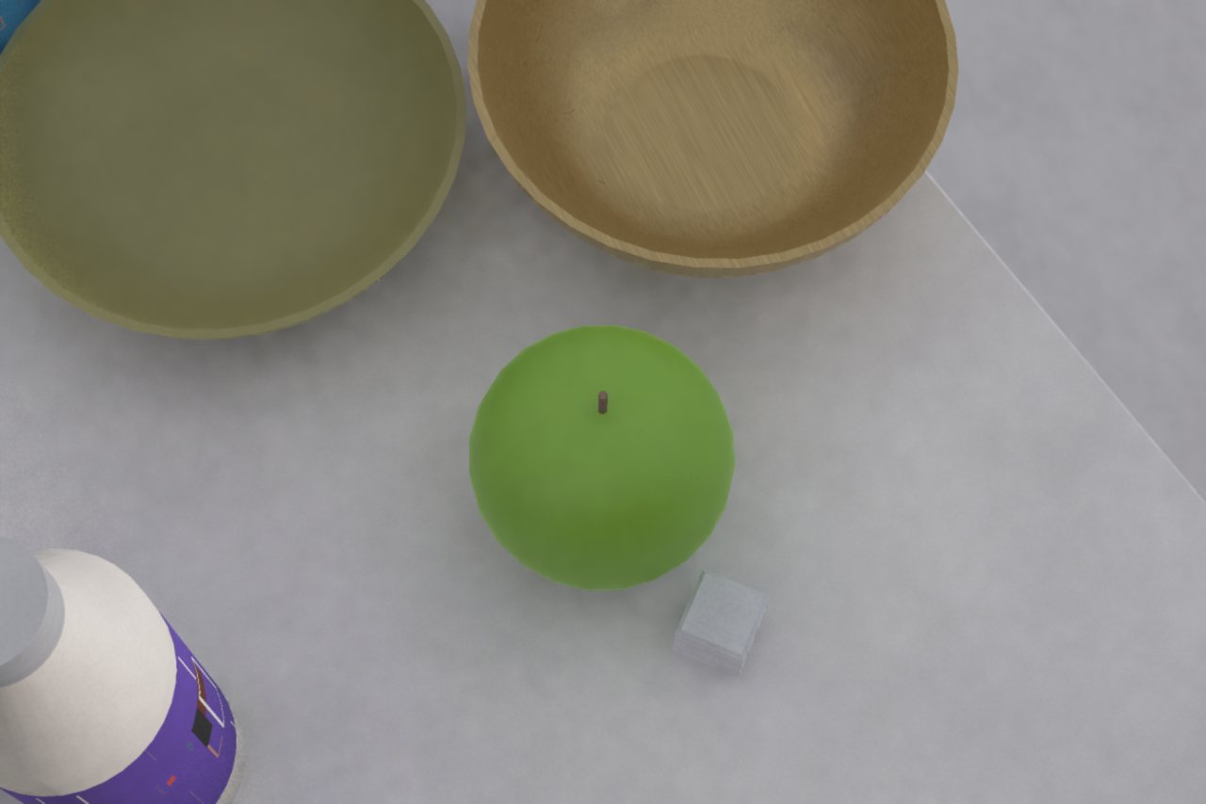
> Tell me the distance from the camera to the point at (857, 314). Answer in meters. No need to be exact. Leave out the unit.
0.57
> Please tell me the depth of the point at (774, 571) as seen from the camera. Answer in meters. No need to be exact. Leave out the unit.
0.53
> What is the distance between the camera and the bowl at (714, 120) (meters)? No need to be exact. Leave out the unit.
0.59
